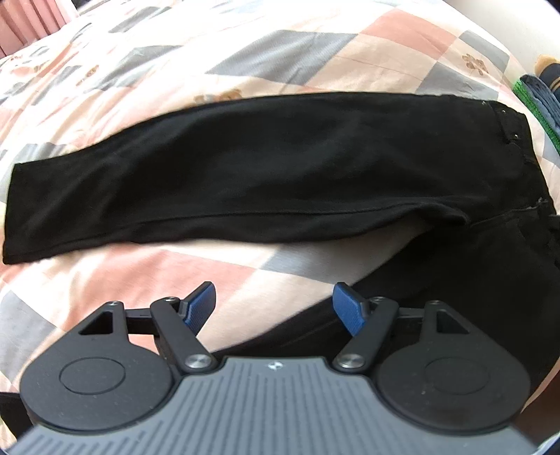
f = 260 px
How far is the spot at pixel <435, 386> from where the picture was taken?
It's about 4.5 cm away.
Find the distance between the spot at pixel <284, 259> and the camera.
The depth is 20.1 cm.
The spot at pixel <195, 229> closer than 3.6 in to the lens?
No
